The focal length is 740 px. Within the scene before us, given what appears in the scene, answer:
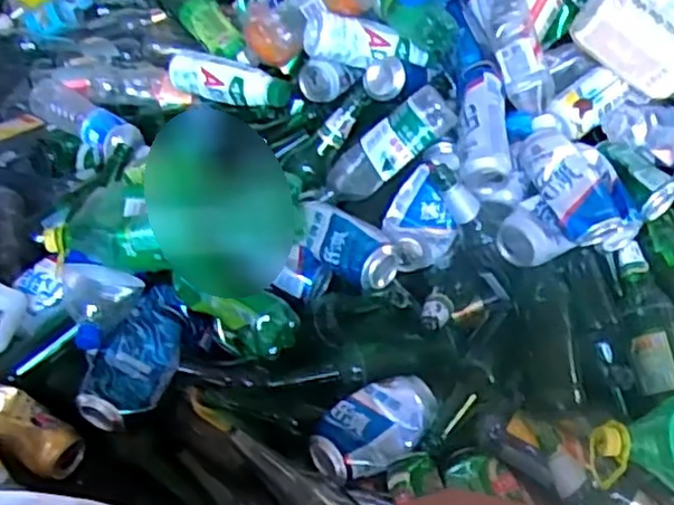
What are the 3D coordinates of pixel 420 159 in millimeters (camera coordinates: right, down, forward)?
(111, -124, 980)

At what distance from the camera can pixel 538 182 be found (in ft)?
3.031

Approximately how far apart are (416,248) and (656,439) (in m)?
0.370

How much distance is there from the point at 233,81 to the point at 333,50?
0.169 metres

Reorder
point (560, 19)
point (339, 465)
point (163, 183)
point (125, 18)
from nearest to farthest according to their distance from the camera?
point (339, 465), point (163, 183), point (560, 19), point (125, 18)

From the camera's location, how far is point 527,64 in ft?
3.183

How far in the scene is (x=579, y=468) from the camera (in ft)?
2.725

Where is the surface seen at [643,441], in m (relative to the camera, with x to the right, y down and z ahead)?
(0.343, 0.212, 0.831)

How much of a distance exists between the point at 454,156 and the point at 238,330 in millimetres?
358

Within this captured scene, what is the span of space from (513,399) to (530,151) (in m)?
0.313

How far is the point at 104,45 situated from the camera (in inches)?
56.19

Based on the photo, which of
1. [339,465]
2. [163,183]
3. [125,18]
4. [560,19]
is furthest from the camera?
[125,18]

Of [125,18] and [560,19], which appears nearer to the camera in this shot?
[560,19]

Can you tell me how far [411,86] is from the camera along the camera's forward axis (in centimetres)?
101.8

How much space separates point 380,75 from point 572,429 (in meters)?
0.525

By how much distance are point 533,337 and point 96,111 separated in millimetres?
716

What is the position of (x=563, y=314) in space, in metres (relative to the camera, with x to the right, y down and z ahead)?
(0.274, 0.075, 0.896)

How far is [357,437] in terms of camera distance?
2.891ft

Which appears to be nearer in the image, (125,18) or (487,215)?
(487,215)

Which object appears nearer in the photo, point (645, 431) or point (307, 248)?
point (645, 431)

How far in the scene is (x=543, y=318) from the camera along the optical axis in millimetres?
922

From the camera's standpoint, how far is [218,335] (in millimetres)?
974

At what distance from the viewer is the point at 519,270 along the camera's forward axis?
3.112ft
